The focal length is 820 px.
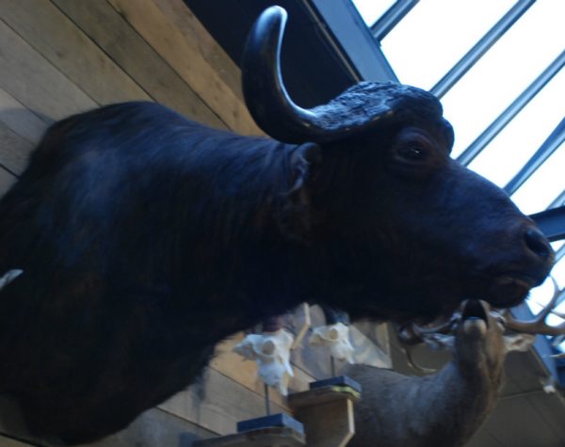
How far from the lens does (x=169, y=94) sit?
6.16ft

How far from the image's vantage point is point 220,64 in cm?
216

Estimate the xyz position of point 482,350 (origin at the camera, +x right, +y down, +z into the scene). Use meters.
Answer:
(0.73, 0.47, 2.99)

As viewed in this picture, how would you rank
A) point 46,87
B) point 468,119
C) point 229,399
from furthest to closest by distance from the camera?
1. point 468,119
2. point 229,399
3. point 46,87

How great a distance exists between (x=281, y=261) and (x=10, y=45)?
64 centimetres

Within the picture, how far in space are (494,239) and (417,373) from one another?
436cm

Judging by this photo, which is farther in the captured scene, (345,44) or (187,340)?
(345,44)

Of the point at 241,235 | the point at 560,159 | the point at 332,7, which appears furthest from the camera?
the point at 560,159

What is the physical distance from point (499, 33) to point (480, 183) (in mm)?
3275

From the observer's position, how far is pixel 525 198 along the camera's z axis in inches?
241

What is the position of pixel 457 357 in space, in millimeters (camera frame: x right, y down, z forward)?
(635, 486, 2967)

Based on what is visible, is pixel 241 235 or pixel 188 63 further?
pixel 188 63

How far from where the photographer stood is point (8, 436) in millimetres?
1289

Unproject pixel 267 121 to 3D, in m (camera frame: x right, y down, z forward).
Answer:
(-0.02, -0.15, 1.17)

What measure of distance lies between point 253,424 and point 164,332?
46 cm

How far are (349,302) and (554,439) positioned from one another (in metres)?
6.66

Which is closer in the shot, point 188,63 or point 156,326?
point 156,326

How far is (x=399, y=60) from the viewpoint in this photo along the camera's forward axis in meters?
4.07

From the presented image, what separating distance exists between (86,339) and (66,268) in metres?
0.11

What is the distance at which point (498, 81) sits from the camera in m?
4.75

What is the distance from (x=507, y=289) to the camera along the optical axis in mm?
1149

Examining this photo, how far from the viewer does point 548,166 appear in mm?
5938

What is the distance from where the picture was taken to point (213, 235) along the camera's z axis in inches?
50.3
